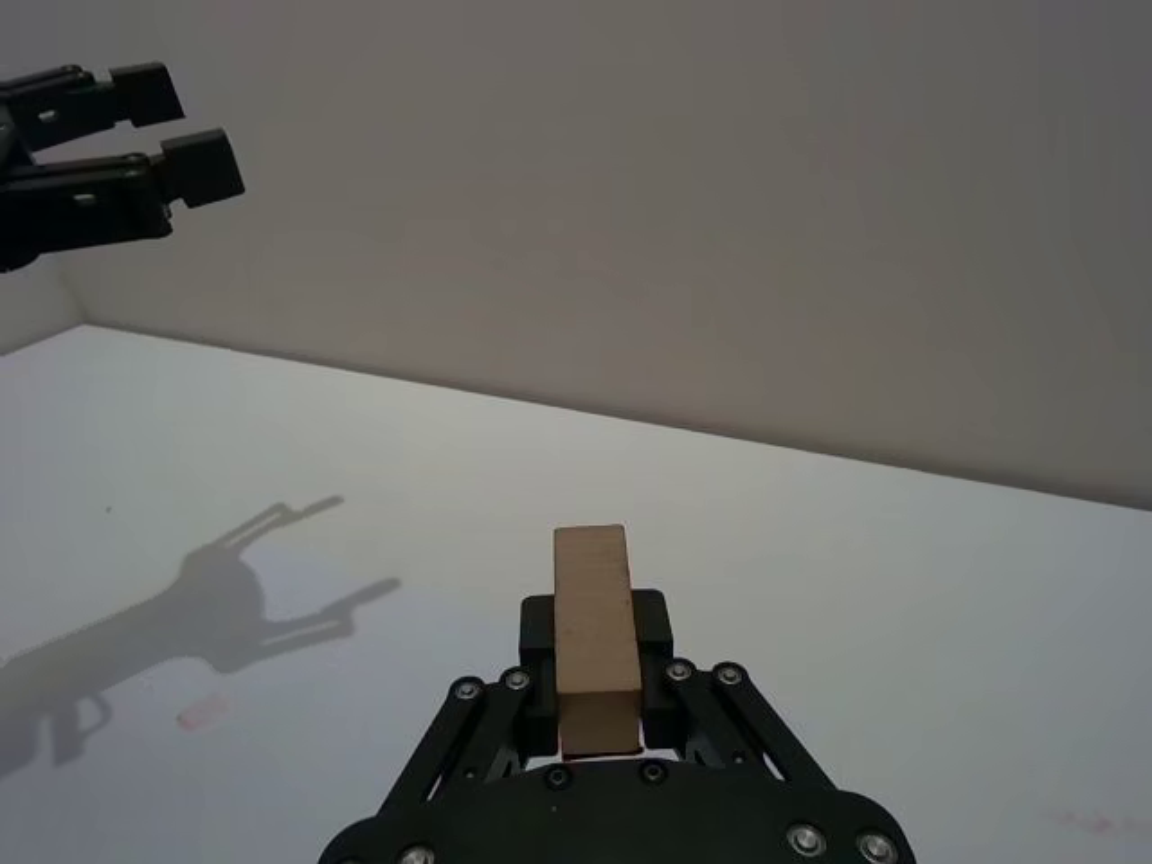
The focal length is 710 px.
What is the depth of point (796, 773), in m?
0.118
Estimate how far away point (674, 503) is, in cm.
38.4
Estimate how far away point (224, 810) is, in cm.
26.1
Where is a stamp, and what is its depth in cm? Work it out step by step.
Pixel: (596, 612)
Edge pixels: (553, 643), (637, 639)
Size in the image = √((637 − 553)² + (643 − 639)²) = 84 px
True size ≈ 1.8 cm
Depth = focal length × true size / size in the image = 710 × 1.8 / 84 = 15.2 cm
